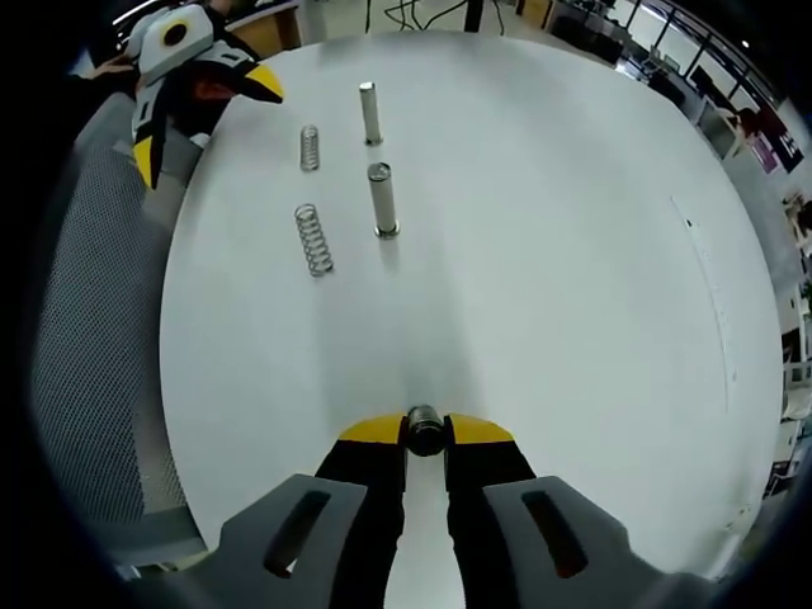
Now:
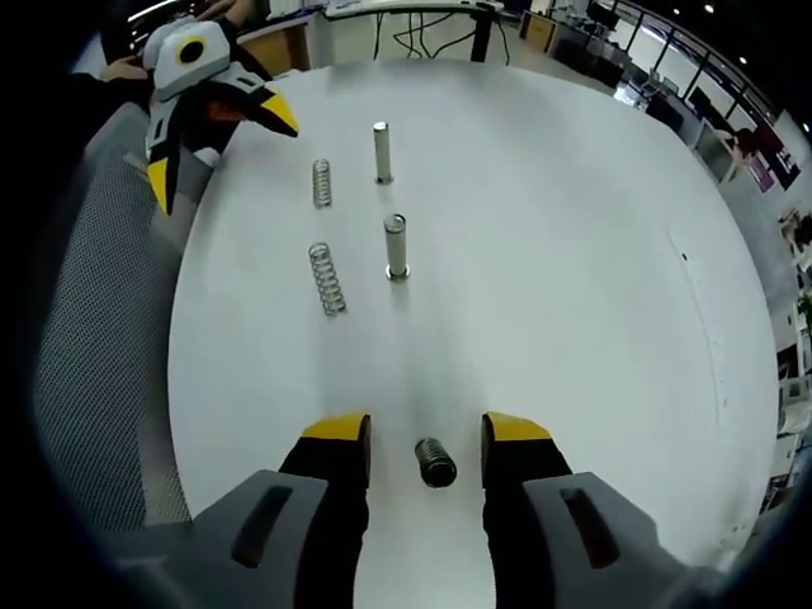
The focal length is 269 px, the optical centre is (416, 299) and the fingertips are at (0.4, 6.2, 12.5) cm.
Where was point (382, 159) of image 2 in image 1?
[370, 119]
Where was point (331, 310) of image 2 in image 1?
[317, 270]
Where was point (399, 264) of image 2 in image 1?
[387, 220]
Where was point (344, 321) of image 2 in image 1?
[331, 282]
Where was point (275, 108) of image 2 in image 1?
[260, 77]
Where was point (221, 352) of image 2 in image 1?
[211, 324]
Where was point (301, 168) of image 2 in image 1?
[290, 137]
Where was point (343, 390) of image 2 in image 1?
[332, 356]
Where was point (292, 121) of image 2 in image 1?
[277, 87]
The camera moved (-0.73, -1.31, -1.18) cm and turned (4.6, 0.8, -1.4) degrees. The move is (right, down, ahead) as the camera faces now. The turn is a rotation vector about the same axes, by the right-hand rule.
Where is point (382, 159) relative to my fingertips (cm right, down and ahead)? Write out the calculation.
Same point in image 1: (370, 119)
Lens distortion: too large to triangulate
Estimated depth ≈ 19.8 cm
Right of the camera ≈ -2.8 cm
Down from the camera ≈ -11.5 cm
Offset = (right, down, depth) - fingertips = (-2.8, -11.5, 19.8) - (0.4, 6.2, 12.5) = (-3.2, -17.7, 7.3) cm
If I closed now, would that point be between the fingertips? no
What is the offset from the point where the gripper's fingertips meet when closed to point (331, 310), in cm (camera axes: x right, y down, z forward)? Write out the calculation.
Same point in image 1: (317, 270)
Lens distortion: small
Corrected for the turn = (317, 270) rotated by (-4.6, -0.8, 1.4) degrees = (314, 289)
Parallax in y = 289 - 310 = -21 px
Pixels from centre = 289 - 299 = -10 px
Depth = (focal length × move down - pixels from centre × move ahead) / parallax = (269 × (-1.31) - (-10) × (-1.18)) / (-21) = (-352.39 - 11.8) / (-21) = -364.19 / (-21) = 17.3 cm
Right of the camera ≈ -5.7 cm
Down from the camera ≈ 0.7 cm
Offset = (right, down, depth) - fingertips = (-5.7, 0.7, 17.3) - (0.4, 6.2, 12.5) = (-6.1, -5.5, 4.8) cm
If I closed now, would that point be between the fingertips? no
